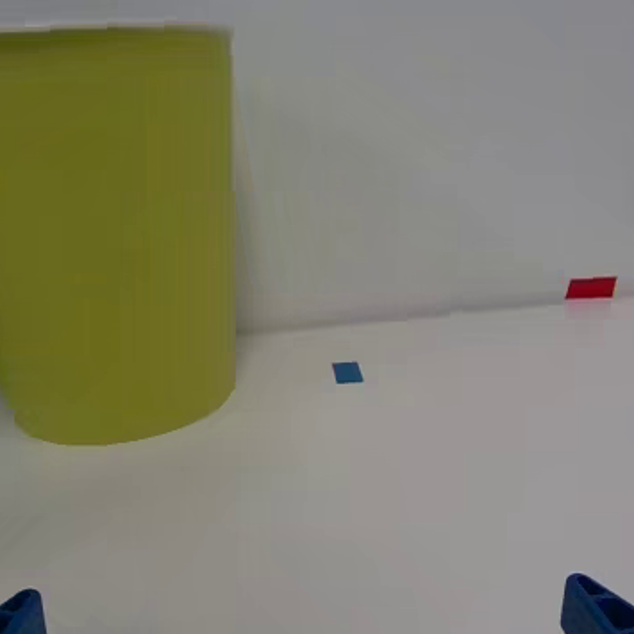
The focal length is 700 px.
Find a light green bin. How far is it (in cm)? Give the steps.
Location: (77, 233)
Edge pixels: (54, 31), (72, 444)
Size in pixels = sqrt((72 - 54)^2 + (444 - 31)^2) = 413 px
Actual size ≈ 22.9 cm
Depth = focal length * actual size / size in pixels = 700 * 22.9 / 413 = 38.8 cm
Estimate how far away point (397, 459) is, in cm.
39.8
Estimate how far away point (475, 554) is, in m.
0.318
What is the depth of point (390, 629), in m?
0.279
